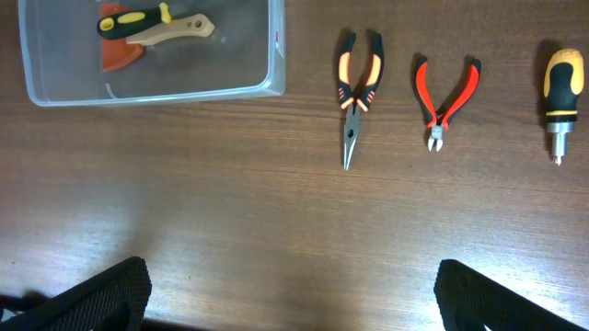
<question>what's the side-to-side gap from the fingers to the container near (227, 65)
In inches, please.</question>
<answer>3.6 to the left</answer>
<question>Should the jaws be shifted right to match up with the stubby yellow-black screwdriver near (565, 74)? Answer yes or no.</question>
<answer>Yes</answer>
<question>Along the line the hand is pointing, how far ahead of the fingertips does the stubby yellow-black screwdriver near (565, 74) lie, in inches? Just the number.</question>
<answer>9.7</answer>
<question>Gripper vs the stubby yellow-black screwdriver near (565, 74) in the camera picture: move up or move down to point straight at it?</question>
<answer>up</answer>
